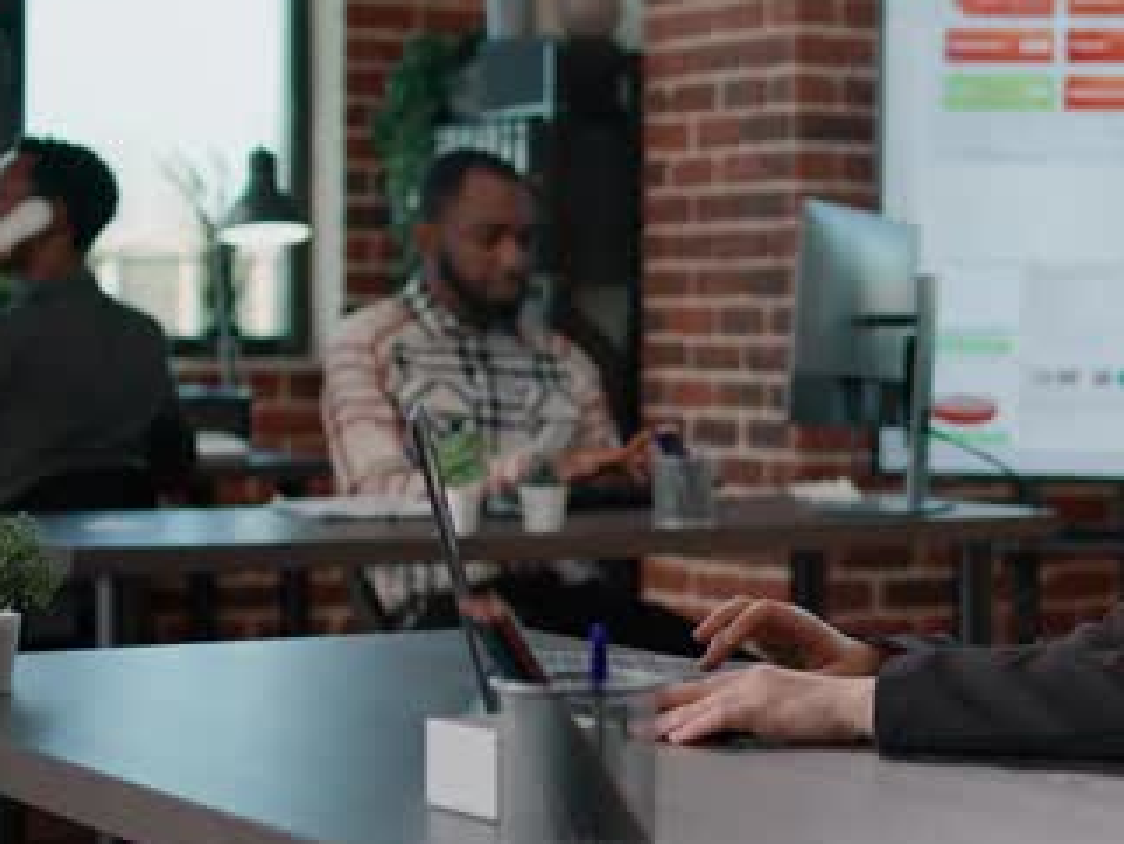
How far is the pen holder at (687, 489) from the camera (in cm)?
482.0
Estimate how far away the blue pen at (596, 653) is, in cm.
179.1
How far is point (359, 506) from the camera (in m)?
4.73
